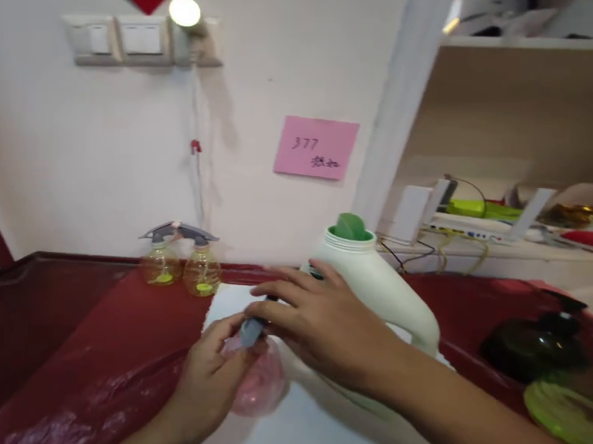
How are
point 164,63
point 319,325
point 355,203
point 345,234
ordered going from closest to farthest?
1. point 319,325
2. point 345,234
3. point 164,63
4. point 355,203

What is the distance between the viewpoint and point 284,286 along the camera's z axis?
0.24 meters

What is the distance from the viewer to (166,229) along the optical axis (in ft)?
1.52

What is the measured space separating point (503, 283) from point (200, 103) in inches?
34.15

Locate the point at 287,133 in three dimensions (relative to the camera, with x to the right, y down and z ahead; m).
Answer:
(-0.018, -0.222, 0.452)

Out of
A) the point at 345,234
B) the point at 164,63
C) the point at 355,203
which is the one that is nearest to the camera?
the point at 345,234

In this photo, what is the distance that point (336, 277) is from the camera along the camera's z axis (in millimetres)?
269

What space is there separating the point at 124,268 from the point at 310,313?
0.54 metres

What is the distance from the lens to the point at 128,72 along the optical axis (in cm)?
34.5

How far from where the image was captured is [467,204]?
965 mm

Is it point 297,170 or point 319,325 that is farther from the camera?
point 297,170

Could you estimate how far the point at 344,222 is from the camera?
0.30 metres

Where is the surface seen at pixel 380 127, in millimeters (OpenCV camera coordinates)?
(149, -230, 472)

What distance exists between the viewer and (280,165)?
0.48 m

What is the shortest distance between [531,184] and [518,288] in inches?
26.22

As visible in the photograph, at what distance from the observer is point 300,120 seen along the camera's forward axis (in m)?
0.44

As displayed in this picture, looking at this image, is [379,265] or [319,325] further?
[379,265]

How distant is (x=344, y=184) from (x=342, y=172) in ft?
0.12

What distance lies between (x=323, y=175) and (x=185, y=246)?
0.39 m

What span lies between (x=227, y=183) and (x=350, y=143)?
0.26m

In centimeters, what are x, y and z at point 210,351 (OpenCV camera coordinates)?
(-8.7, 17.2, 24.4)

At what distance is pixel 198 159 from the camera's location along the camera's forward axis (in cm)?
43.2
